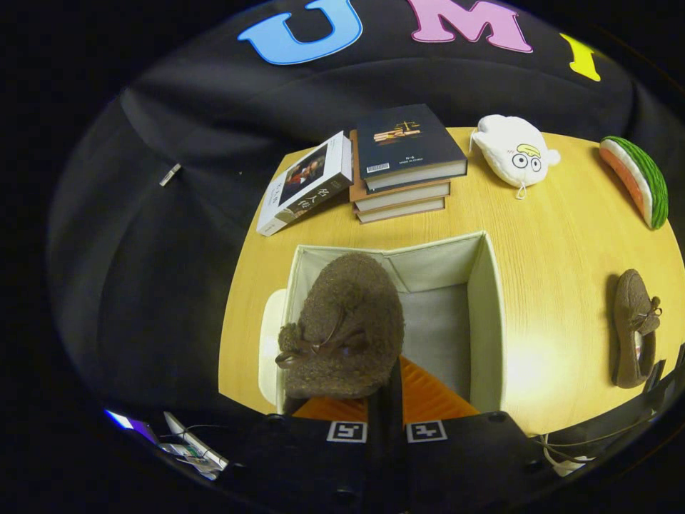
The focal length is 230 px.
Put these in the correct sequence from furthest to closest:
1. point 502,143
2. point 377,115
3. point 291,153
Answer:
point 291,153 > point 377,115 > point 502,143

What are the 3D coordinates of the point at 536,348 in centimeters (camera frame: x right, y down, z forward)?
(27.4, 15.5, 22.7)

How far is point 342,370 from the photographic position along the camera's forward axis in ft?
0.335

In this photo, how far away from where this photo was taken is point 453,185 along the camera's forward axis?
0.417m

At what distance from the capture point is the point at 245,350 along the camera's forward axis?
458mm

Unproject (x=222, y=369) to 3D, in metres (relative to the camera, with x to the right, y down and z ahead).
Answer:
(-0.322, 0.312, 0.474)

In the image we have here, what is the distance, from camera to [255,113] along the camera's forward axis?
1.915 feet

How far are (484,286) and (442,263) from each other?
0.058 m

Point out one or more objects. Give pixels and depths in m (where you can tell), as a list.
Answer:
- red-and-green striped watermelon toy [635,178]
- yellow wood-grain table [554,235]: 0.282 m
- fuzzy brown shoe [347,328]
- cream box [485,314]: 0.191 m

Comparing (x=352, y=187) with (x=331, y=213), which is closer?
(x=352, y=187)

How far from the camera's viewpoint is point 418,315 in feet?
1.064

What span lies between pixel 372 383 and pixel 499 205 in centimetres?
42.1

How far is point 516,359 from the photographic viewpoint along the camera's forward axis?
23.6 centimetres

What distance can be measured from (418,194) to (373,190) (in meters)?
0.077

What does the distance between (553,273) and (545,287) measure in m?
0.032

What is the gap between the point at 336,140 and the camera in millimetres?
451

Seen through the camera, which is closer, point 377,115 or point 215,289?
point 377,115

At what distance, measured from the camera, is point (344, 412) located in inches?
3.06
